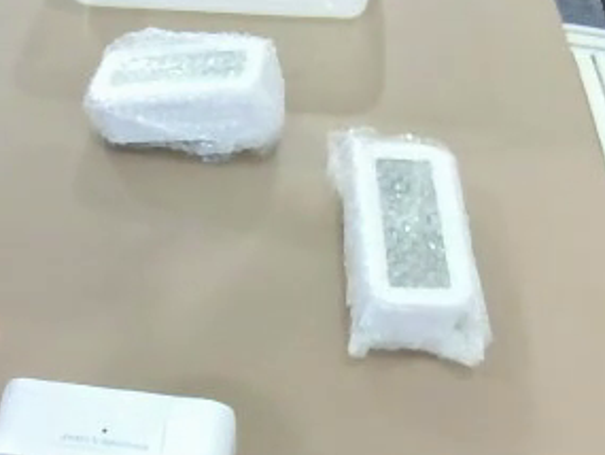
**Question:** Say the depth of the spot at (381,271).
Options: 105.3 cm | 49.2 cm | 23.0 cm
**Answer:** 49.2 cm

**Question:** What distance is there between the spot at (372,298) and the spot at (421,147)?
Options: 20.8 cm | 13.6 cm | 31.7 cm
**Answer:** 13.6 cm

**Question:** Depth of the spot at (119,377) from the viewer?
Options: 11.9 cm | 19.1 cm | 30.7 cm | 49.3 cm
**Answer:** 49.3 cm

